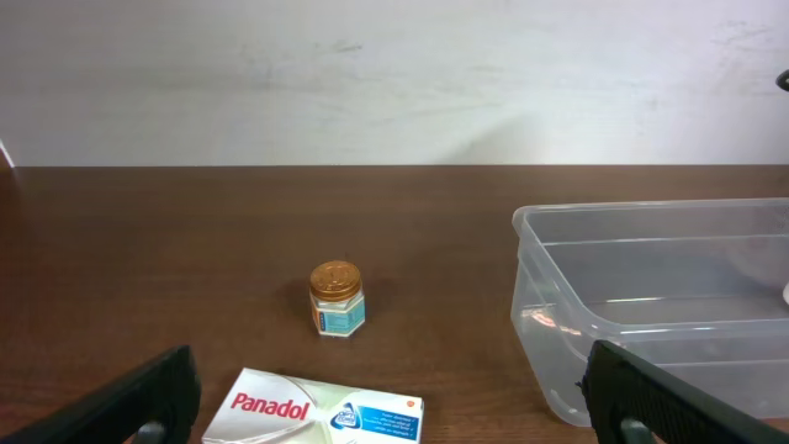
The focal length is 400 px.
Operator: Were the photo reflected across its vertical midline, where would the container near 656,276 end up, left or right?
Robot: left
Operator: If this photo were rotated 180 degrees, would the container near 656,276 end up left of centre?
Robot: yes
